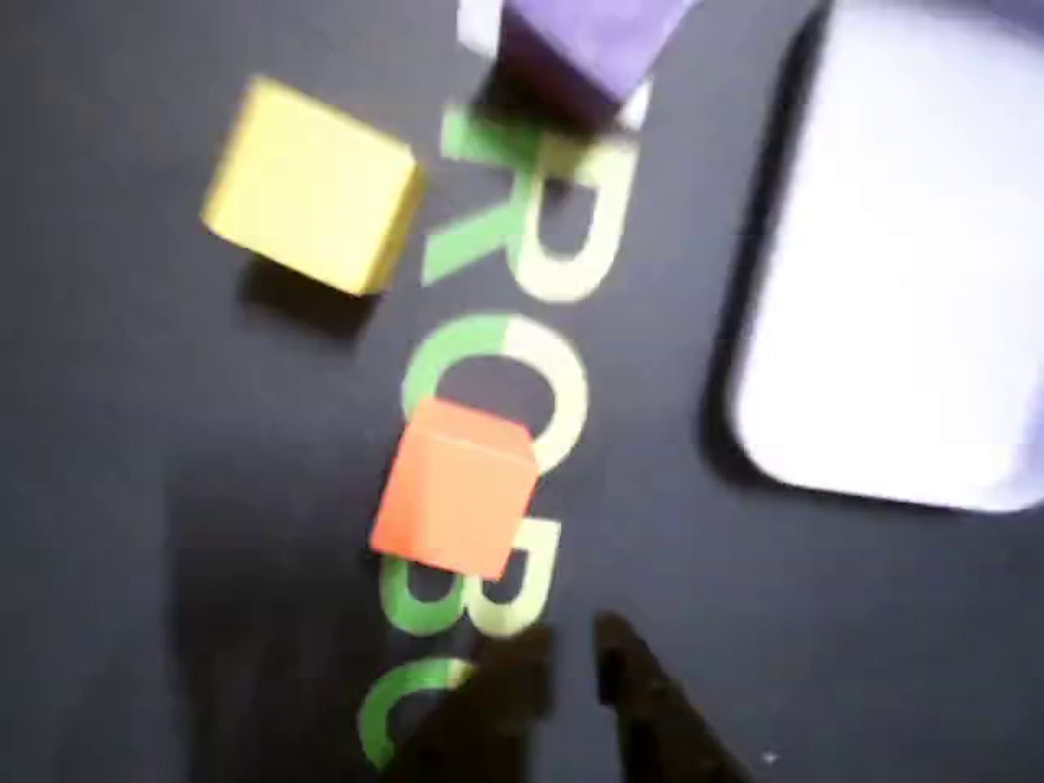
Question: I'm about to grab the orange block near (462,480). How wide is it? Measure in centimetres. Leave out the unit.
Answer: 2.5

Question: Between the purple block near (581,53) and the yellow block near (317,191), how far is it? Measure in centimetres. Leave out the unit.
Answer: 4.4

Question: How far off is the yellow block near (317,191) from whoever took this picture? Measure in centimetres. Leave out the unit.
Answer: 8.5

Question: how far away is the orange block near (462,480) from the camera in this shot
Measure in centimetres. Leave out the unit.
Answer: 10.2

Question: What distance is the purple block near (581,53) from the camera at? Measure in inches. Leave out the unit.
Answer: 3.2

